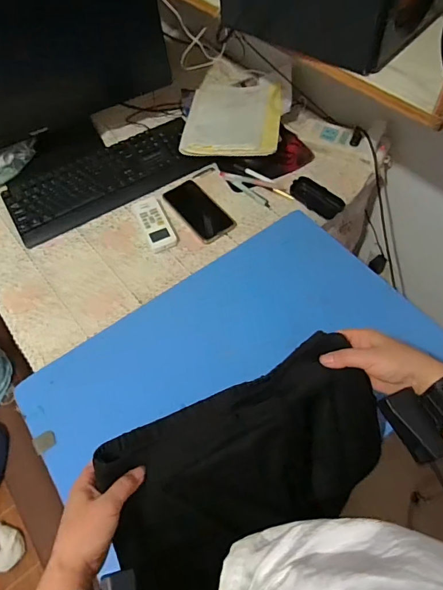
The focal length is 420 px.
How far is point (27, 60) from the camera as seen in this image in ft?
2.775

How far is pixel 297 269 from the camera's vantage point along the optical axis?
760 millimetres

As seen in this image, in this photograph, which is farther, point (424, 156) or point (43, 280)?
point (424, 156)

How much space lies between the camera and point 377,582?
225 millimetres

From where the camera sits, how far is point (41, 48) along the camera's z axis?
841mm

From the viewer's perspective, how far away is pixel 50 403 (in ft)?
2.149

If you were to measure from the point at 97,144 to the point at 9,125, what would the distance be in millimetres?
191

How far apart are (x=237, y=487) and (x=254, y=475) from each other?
0.024 meters

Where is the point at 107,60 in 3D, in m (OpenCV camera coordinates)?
(-0.241, -0.499, 0.887)

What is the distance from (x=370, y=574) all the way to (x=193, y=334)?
550mm

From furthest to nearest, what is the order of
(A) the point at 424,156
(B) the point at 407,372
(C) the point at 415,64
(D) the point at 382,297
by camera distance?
(A) the point at 424,156 → (D) the point at 382,297 → (C) the point at 415,64 → (B) the point at 407,372

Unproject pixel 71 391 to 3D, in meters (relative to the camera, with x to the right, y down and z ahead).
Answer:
(-0.242, 0.155, 0.679)

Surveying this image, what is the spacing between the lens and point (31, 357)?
723 millimetres

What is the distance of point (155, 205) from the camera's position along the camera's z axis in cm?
87.5

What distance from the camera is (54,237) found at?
0.858 metres

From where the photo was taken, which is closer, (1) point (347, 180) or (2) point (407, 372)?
(2) point (407, 372)

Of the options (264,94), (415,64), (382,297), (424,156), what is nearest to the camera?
(415,64)

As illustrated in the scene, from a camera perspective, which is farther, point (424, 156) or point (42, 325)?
point (424, 156)

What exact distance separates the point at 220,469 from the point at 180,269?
0.394m

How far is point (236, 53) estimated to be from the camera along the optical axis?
1.115 meters

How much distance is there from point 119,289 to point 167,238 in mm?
135

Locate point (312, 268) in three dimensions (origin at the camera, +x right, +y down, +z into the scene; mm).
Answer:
(163, -48, 756)

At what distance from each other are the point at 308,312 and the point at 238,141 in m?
0.410
